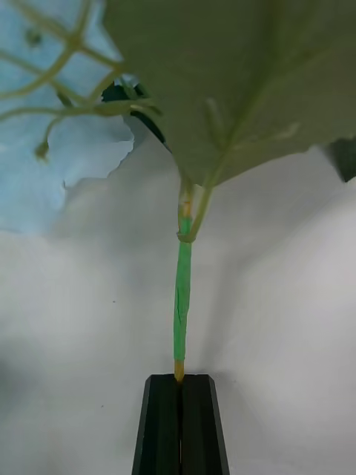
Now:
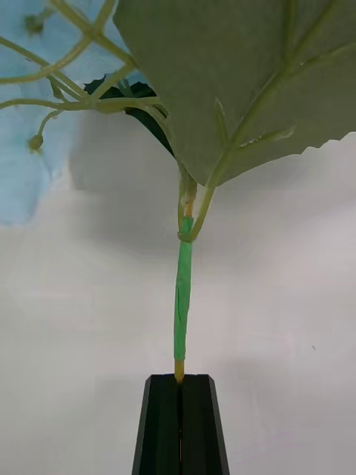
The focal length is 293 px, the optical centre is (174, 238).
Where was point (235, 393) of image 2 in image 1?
out of view
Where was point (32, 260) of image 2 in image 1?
out of view
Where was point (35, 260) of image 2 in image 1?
out of view
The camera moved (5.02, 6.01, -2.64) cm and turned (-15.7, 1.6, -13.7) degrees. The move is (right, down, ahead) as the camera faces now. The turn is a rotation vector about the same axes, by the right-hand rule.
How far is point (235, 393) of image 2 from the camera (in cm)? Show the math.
Match in image 1: out of view, so can't triangulate
Depth by eye ≈ 15.3 cm
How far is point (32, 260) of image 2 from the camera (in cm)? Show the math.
Match in image 1: out of view, so can't triangulate
Depth by eye ≈ 16.5 cm
